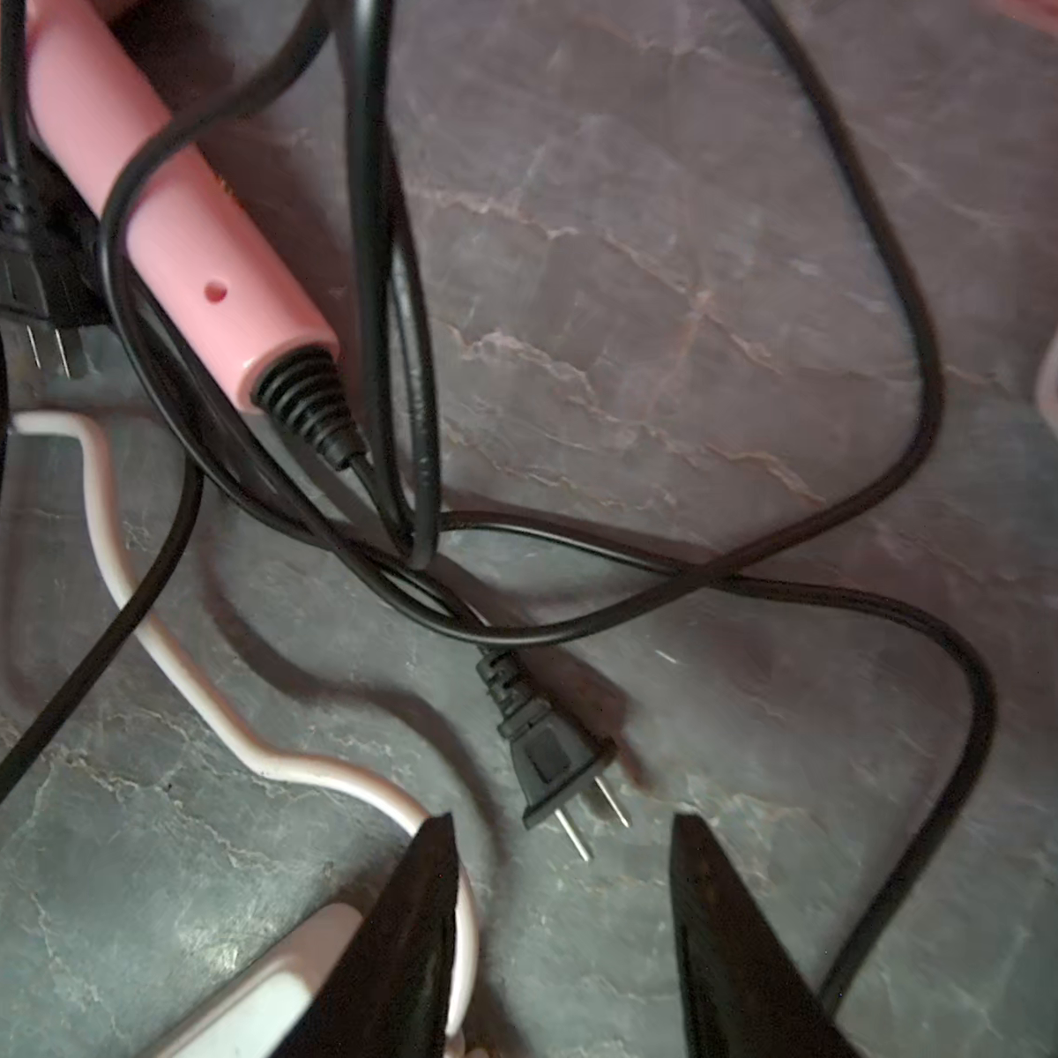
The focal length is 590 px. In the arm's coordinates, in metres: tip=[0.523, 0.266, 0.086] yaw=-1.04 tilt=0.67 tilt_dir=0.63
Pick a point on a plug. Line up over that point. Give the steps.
Plug: pixel (559, 755)
Where the gripper would land: (583, 786)
Gap right in the image: about -0.006 m
Gap up in the image: about 0.006 m
Image right, in the arm's axes = (cos(yaw), sin(yaw)) = (cos(-1.04), sin(-1.04)) = (0.506, -0.862)
Image up, in the arm's axes = (-sin(yaw), cos(yaw)) = (0.862, 0.506)
Move = gap right * image right + gap up * image up = -0.006 * (0.506, -0.862) + 0.006 * (0.862, 0.506) = (0.002, 0.008) m
Goal = tip + move = (0.523, 0.266) + (0.002, 0.008) = (0.525, 0.274) m
Distance to move = sqrt(0.002^2 + 0.008^2) = 0.008 m
Already lined up (within 0.02 m)? 0.008 < 0.02, so yes
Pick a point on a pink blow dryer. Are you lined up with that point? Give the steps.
Pink blow dryer: pixel (212, 270)
Where the gripper would land: (583, 786)
Gap right in the image: about -0.094 m
Gap up in the image: about 0.118 m
Image right, in the arm's axes = (cos(yaw), sin(yaw)) = (cos(-1.04), sin(-1.04)) = (0.506, -0.862)
Image up, in the arm's axes = (-sin(yaw), cos(yaw)) = (0.862, 0.506)
Move = gap right * image right + gap up * image up = -0.094 * (0.506, -0.862) + 0.118 * (0.862, 0.506) = (0.054, 0.141) m
Goal = tip + move = (0.523, 0.266) + (0.054, 0.141) = (0.577, 0.407) m
Distance to move = sqrt(0.054^2 + 0.141^2) = 0.151 m
Lined up (within 0.02 m)? 0.151 >= 0.02, so no
